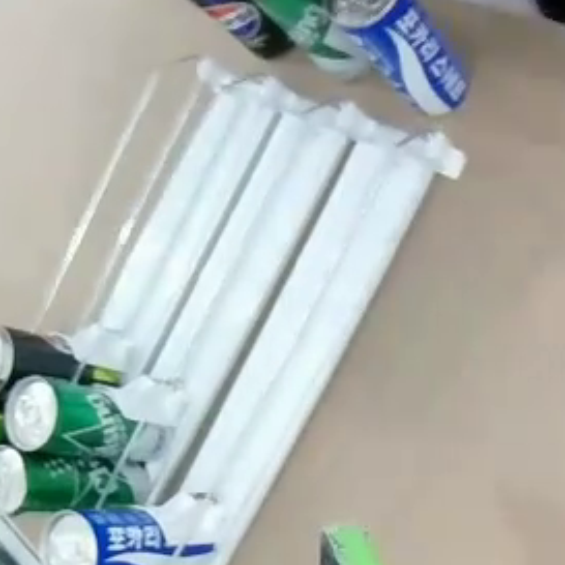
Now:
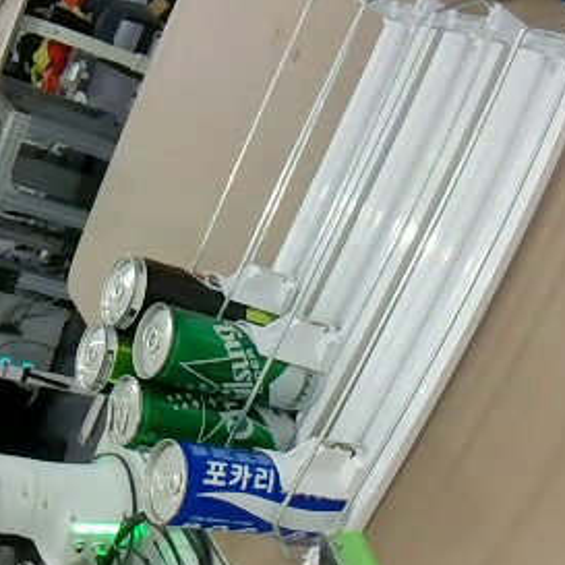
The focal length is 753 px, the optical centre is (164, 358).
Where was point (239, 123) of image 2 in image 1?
[48, 169]
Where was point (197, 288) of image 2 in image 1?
[52, 353]
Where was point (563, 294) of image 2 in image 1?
[407, 363]
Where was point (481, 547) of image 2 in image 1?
out of view
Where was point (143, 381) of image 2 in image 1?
[25, 453]
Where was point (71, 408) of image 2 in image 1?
out of view
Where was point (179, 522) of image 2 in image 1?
out of view
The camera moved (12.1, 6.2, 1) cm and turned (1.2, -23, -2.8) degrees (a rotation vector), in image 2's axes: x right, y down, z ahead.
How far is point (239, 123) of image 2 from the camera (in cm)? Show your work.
Same point in image 1: (48, 169)
Lens distortion: too large to triangulate
Estimated depth ≈ 74.6 cm
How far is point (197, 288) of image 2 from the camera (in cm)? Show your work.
Same point in image 1: (52, 353)
Lens distortion: small
Corrected for the turn = (52, 353) rotated by (-1.2, 23, 2.8) degrees = (359, 371)
Shift in x = 359 - 197 = 162 px
Pixels from centre = 359 - 164 = 195 px
Depth = (focal length * move right - pixels from centre * move ahead) / shift = (753 * 12.1 - 195 * 1) / 162 = (9111.3 - 195) / 162 = 8916.3 / 162 = 55.0 cm
